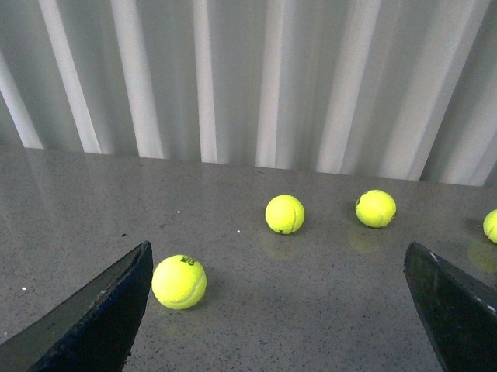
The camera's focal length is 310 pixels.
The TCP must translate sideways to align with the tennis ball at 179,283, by 9.0 cm to the left.
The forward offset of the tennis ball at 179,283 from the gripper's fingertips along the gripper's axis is 18.5 cm.
